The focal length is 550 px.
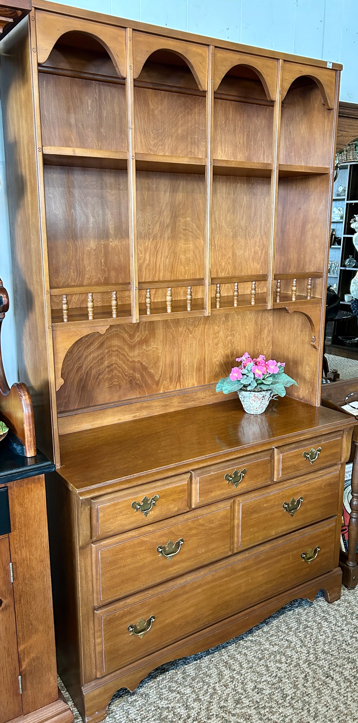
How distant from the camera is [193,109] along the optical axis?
87.0 inches

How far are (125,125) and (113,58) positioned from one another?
13.1 inches

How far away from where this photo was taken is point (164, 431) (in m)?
2.18

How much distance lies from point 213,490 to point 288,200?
1373 mm

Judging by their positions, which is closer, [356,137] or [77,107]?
[77,107]

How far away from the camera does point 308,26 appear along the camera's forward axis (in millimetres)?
2564

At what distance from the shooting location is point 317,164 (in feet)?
7.72

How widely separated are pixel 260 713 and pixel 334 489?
0.94 m

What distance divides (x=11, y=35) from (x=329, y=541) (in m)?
2.32

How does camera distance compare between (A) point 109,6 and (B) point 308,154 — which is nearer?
(A) point 109,6

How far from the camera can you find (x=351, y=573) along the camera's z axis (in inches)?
102

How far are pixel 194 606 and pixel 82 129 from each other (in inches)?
70.6

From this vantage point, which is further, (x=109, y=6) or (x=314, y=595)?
(x=314, y=595)

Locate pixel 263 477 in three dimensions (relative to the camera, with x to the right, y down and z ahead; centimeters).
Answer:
(33, 46, 216)

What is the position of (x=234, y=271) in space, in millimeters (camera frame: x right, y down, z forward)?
(250, -410, 2490)

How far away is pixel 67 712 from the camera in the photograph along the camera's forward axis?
5.89 feet

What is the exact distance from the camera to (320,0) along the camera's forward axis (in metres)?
2.58

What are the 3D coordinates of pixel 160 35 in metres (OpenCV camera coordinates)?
(-0.06, -1.06, 1.78)

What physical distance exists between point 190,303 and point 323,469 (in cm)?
95

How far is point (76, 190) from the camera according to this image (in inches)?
79.0

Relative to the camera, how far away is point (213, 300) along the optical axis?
8.07 ft
